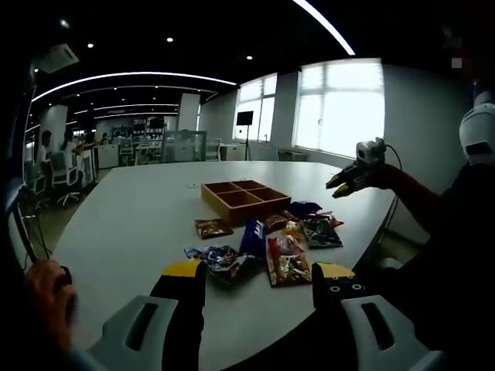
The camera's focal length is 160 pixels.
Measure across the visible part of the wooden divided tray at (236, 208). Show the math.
Actual span ≈ 23.0 cm
Opposite edges: (210, 206), (290, 199)
Span in pixels = sqrt((290 - 210)^2 + (206 - 199)^2) = 80 px
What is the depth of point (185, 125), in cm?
485.0
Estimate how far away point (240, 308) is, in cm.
16.7
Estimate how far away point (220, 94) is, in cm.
497.7
